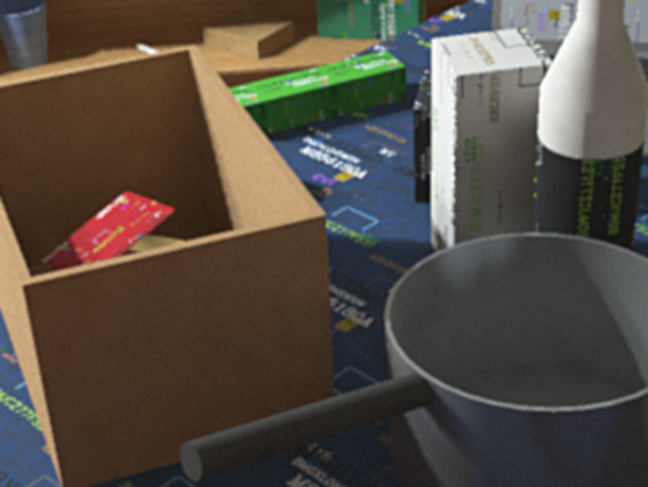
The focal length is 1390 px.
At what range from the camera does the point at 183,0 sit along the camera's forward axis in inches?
93.60

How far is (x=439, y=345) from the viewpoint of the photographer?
3.290 ft

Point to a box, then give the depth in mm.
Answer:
[324,91], 1387 mm

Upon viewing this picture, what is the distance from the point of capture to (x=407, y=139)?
4.461ft

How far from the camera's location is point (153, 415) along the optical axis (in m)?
0.937

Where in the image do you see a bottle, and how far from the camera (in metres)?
(593, 109), 0.979 metres

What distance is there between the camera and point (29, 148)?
1133 millimetres

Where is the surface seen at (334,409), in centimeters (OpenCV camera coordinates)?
(0.6, 9.6, 80.5)

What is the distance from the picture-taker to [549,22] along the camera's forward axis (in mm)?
1490

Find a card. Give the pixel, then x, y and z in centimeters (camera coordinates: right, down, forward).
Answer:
(109,231), at (-15.2, -0.8, 98.3)

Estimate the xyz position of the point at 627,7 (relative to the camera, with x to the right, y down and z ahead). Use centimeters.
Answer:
(31.4, -24.2, 147.5)

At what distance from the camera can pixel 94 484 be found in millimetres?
947

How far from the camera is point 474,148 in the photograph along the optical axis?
1076mm
